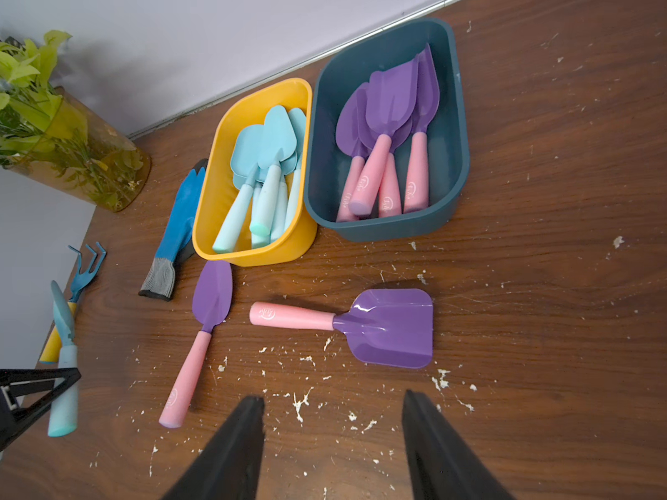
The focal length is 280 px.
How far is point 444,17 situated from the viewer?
0.424 meters

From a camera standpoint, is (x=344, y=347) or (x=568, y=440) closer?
(x=568, y=440)

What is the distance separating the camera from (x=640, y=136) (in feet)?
0.879

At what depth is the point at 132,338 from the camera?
44.9cm

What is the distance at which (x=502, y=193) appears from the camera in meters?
0.298

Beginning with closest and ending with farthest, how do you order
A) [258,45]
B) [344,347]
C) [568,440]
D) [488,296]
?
[568,440] → [488,296] → [344,347] → [258,45]

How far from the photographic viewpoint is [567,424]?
0.720 ft

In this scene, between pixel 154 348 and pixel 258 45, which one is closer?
pixel 154 348

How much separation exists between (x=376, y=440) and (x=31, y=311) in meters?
0.725

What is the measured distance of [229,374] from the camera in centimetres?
35.0

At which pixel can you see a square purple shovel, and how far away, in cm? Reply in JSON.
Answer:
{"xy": [392, 326], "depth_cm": 28.1}

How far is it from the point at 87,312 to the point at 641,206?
81.2 cm

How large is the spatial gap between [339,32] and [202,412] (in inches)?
23.13

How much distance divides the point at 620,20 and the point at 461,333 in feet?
1.186

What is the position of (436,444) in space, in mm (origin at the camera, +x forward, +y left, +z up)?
(71, -26, -45)

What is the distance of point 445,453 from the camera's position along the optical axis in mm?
67

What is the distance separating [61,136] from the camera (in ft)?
1.545

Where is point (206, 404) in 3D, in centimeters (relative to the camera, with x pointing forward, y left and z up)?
(34.6, 16.0, -18.2)
